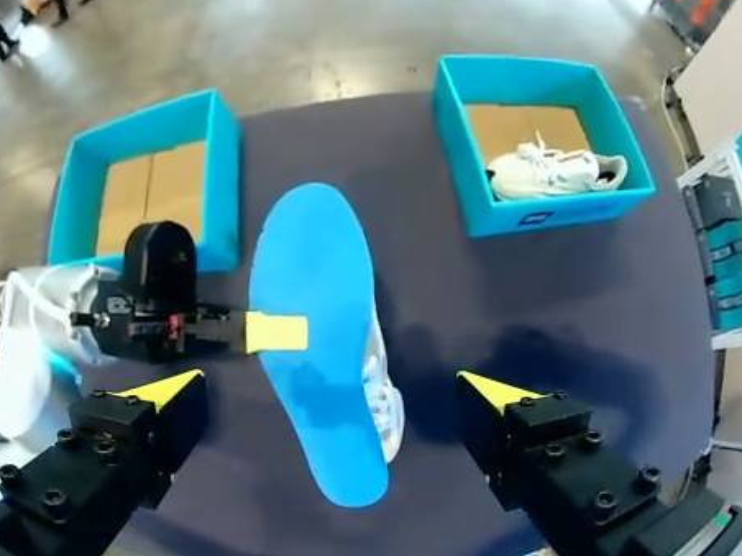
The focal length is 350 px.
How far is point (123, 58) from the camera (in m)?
2.019
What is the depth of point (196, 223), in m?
0.633
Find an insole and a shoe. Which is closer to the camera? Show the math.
Insole: pixel (312, 325), depth ~ 22.7 cm
Shoe: pixel (386, 412), depth ~ 43.5 cm
Compare the depths: 22.7 < 43.5
Closer to the camera: insole
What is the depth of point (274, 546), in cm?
45.5
